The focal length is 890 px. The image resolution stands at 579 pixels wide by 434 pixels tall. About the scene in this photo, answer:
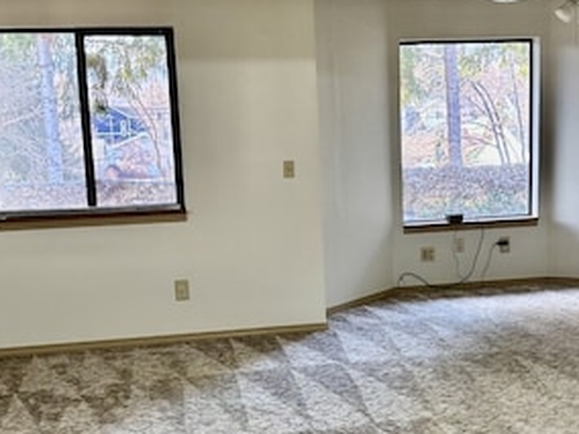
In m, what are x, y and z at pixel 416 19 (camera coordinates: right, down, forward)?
(1.01, -1.54, 7.07)

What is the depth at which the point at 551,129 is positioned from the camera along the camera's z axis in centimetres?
733

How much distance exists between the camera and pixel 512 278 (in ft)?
24.2

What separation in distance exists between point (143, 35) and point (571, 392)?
323 cm

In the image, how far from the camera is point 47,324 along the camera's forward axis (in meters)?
5.56

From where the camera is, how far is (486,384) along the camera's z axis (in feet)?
14.8

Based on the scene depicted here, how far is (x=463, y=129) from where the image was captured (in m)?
7.24

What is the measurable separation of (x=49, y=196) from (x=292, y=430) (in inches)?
94.7

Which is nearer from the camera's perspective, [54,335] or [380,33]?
[54,335]

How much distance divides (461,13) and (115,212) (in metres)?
3.30

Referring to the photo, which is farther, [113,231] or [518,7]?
[518,7]

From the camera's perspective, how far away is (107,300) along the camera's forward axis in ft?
18.4

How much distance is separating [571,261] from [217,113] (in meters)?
3.41

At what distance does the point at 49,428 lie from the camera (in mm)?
4212

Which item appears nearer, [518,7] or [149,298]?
[149,298]

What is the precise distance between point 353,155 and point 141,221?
71.1 inches

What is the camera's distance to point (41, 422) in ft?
14.1

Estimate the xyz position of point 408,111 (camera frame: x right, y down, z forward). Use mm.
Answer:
(958, -841, 7136)

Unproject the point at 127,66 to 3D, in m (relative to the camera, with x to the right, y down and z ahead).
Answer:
(-0.96, -0.90, 5.53)

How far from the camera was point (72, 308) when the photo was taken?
5.57 m

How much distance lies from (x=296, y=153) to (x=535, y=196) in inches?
104
